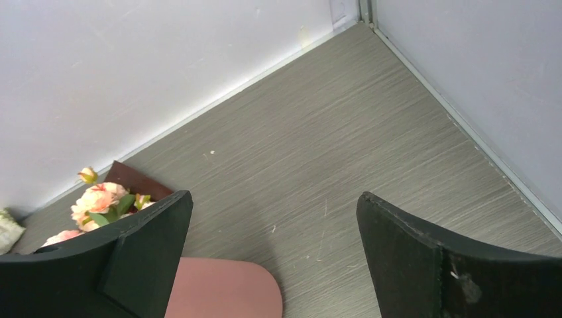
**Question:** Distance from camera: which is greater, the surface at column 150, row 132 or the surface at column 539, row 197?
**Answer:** The surface at column 150, row 132

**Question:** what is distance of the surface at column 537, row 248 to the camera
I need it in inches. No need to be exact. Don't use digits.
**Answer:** Fourteen inches

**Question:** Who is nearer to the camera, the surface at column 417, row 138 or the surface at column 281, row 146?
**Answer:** The surface at column 417, row 138

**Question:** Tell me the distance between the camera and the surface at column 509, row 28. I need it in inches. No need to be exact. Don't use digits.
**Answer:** Twelve inches

